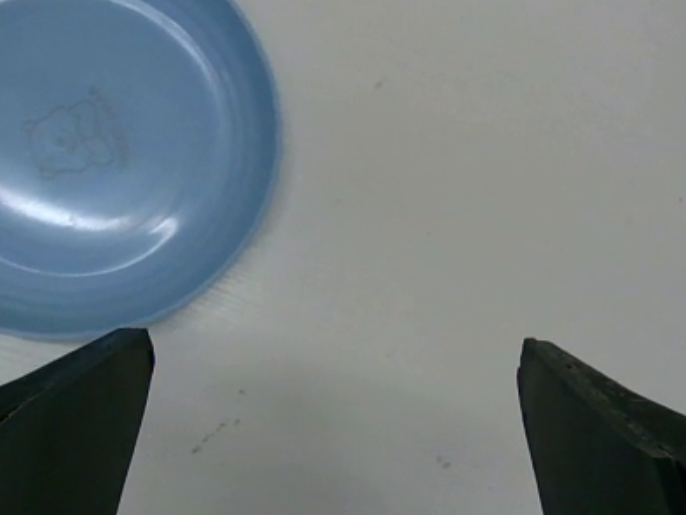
estimated depth of the point at x=119, y=121 ... 34 cm
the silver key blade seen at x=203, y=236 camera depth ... not in frame
